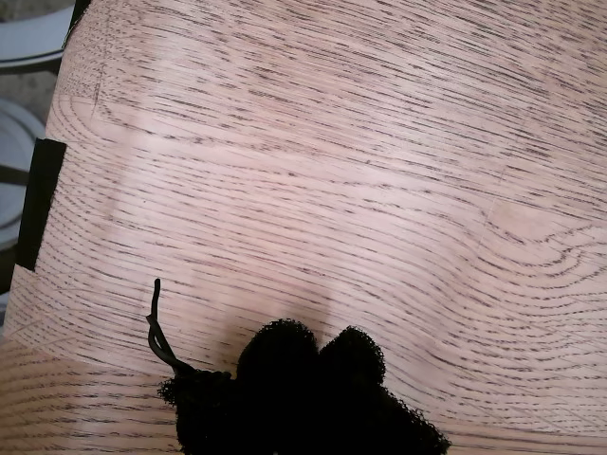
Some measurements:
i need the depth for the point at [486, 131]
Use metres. approximately 0.131 metres
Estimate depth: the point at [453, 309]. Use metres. approximately 0.133 metres
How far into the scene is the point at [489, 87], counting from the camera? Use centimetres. approximately 13.1 centimetres
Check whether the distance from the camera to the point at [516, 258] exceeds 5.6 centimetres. yes
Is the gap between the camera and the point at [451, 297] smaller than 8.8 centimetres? no
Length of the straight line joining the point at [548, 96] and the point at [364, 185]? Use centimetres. approximately 8.2 centimetres
